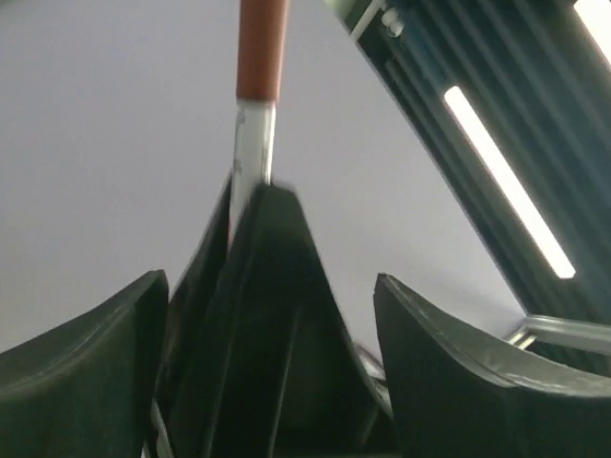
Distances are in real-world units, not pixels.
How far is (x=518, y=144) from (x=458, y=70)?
18.79 inches

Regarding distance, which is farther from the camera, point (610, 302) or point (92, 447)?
point (610, 302)

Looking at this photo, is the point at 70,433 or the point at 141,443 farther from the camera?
the point at 141,443

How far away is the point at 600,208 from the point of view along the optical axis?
2156 millimetres

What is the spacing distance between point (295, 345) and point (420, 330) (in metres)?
0.04

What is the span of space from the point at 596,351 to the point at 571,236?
1861 millimetres

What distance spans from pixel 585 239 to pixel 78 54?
2360 millimetres

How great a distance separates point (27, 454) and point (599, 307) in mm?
2932

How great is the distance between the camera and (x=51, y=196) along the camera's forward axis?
0.79 m

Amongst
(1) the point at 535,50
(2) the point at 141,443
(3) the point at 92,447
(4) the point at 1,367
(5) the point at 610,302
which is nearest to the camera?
(4) the point at 1,367

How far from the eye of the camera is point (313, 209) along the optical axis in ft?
2.83

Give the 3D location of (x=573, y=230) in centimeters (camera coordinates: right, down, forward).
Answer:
(131.2, 0.4, 236.6)

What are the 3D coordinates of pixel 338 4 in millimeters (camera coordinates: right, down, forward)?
(163, -1130, 2357)

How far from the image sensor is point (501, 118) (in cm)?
235.1

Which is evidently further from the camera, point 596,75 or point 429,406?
point 596,75

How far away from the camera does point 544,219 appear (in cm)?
250.5

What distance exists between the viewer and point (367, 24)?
8.676ft

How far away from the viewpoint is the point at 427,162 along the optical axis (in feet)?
2.98

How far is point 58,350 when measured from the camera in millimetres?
86

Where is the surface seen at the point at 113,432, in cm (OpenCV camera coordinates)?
(-4.6, 4.8, 10.9)

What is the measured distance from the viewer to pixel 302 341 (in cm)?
14.1

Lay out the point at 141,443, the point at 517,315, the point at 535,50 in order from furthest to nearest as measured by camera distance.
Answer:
the point at 535,50
the point at 517,315
the point at 141,443

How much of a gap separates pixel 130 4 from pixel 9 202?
414 millimetres
